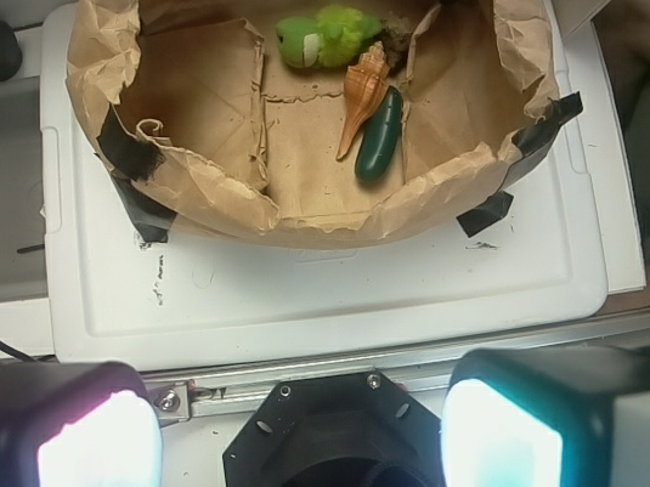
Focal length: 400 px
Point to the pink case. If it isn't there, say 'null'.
null
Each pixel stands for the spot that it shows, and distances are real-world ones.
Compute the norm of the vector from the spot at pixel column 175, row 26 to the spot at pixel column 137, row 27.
117 mm
